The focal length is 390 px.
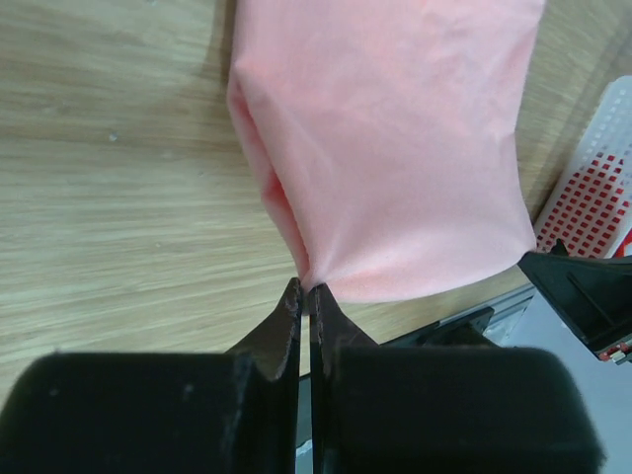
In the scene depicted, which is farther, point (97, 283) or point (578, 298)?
point (578, 298)

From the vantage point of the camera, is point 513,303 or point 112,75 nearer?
point 112,75

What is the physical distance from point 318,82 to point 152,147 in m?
0.092

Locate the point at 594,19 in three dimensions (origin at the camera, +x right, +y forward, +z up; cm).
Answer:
(27.2, 37.6, 21.5)

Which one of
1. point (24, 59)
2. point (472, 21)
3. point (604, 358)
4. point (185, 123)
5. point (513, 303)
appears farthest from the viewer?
point (513, 303)

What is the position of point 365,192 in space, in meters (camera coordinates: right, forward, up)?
(0.027, 0.219, 0.027)

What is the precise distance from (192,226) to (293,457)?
0.520 feet

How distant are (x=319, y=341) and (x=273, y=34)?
6.07 inches

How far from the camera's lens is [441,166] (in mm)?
270

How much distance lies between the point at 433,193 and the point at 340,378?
0.237 m

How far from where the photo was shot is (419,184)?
9.90 inches

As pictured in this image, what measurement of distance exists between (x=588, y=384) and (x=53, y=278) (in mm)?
844

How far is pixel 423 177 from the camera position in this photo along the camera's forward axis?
0.838ft

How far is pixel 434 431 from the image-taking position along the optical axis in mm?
30

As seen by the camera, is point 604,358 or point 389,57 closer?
point 389,57

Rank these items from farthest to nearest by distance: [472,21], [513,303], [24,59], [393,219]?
[513,303]
[472,21]
[393,219]
[24,59]

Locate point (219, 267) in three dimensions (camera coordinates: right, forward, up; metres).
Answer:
(-0.059, 0.235, -0.017)

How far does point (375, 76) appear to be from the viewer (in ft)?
0.748

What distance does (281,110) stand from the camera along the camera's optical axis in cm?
19.3

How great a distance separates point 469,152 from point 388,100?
0.089m

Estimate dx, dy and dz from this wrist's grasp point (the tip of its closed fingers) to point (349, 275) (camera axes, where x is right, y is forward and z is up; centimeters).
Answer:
(1.7, 1.5, 0.3)

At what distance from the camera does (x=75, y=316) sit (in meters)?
0.192

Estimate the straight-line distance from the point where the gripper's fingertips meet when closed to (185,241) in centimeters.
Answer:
9.4

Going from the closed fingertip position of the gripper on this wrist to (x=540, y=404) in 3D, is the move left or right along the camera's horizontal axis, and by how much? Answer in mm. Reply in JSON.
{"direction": "right", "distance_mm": 22}

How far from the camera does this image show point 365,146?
0.231 meters

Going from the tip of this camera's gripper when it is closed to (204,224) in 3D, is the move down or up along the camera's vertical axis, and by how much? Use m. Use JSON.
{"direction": "up", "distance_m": 0.026}

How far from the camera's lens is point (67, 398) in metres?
0.031
